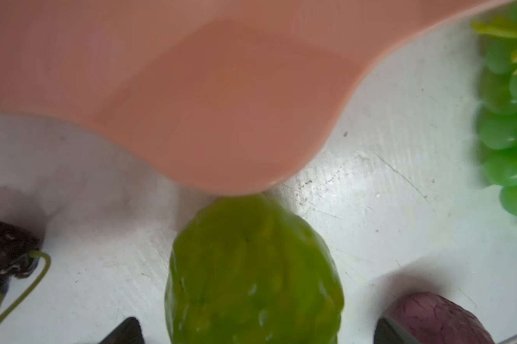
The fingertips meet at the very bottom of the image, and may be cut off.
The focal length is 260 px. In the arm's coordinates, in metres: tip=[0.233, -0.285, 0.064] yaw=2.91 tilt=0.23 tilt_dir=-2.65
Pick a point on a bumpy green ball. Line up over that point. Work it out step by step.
Bumpy green ball: at (254, 292)
Going straight down, the gripper lands at: (254, 337)
Gap right in the image ≈ -0.002 m
Gap up in the image ≈ 0.024 m
Image right, in the arm's axes = (cos(yaw), sin(yaw)) = (cos(2.91), sin(2.91)) = (-0.973, 0.230)
Image up, in the arm's axes = (-sin(yaw), cos(yaw)) = (-0.230, -0.973)
Move = gap right · image right + gap up · image up = -0.002 · (-0.973, 0.230) + 0.024 · (-0.230, -0.973) = (-0.004, -0.024) m
Target = tip + move = (0.233, -0.285) + (-0.004, -0.024) = (0.229, -0.309) m
Length of the move = √((-0.004)² + (-0.024)²) = 0.024 m
Already lined up (within 0.02 m)? 0.024 ≥ 0.02, so no
